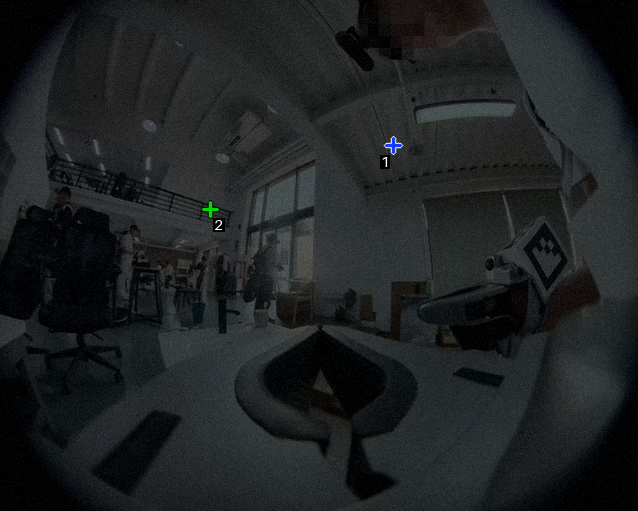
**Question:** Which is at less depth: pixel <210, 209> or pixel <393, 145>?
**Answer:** pixel <393, 145>

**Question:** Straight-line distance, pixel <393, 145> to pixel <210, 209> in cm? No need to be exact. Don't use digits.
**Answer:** seven hundred seventy centimetres

